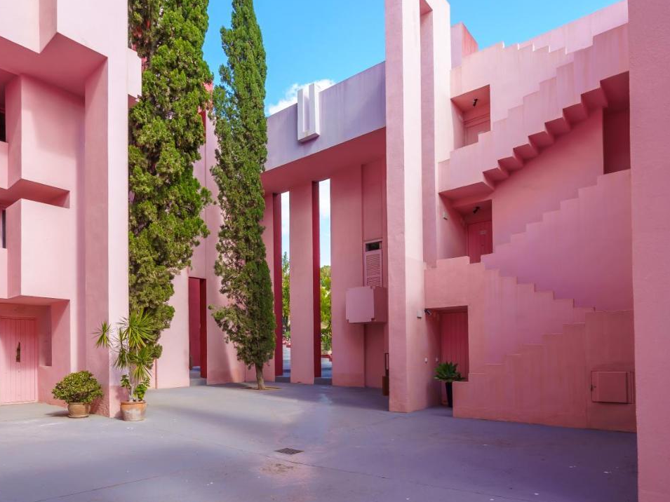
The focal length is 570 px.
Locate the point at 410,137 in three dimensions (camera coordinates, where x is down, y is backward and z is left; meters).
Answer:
(-2.86, -14.53, -1.89)

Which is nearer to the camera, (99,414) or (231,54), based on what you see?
(99,414)

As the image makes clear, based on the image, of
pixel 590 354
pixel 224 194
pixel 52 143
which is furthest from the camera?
pixel 224 194

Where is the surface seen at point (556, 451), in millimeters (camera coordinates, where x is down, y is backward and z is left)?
(3156, -9308, -3477)

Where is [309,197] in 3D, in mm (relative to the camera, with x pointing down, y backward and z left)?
(-2098, -22245, 1030)

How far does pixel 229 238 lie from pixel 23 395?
729 cm

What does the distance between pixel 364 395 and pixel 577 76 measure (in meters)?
10.3

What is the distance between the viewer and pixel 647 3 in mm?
6053

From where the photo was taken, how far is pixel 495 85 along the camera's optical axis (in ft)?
52.2

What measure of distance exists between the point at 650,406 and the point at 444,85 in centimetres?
1231

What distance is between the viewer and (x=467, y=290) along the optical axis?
542 inches

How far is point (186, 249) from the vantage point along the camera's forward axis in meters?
14.5

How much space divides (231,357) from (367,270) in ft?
19.8

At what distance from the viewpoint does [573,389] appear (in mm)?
11641

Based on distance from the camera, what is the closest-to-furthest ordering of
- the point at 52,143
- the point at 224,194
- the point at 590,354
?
the point at 590,354 → the point at 52,143 → the point at 224,194

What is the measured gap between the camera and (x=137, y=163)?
45.3 feet

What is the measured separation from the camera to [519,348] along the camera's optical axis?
12.7 m

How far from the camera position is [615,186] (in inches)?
489

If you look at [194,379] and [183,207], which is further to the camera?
[194,379]

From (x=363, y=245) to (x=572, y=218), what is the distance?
27.9ft

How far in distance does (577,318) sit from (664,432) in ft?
22.5

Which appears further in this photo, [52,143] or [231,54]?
[231,54]

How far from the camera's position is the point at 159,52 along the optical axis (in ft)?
46.9
